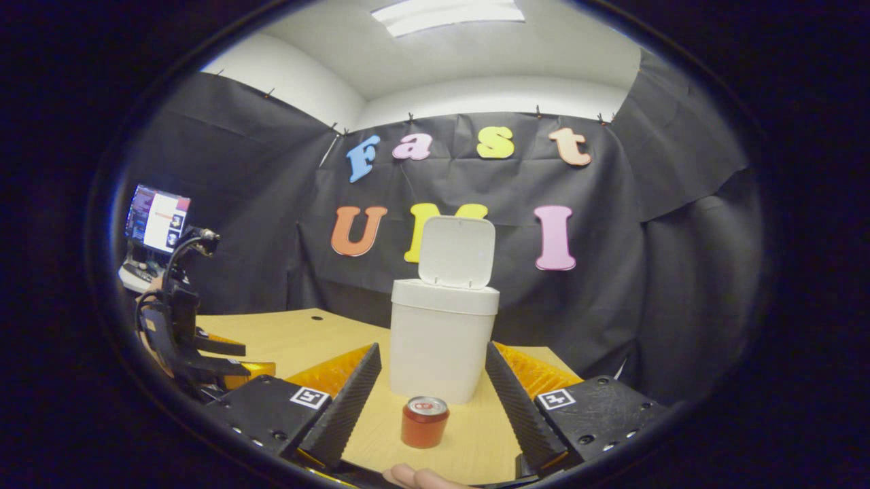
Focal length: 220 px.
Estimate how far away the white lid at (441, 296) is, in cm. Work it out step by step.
Physical size ≈ 19.3 cm
Endpoints: (392, 291), (497, 303)
Size in pixels = √((497 - 392)² + (303 - 291)²) = 106 px
Depth = focal length · physical size / size in pixels = 220 · 19.3 / 106 = 40.1 cm
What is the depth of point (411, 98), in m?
1.663
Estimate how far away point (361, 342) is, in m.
0.682
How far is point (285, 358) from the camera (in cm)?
40.9
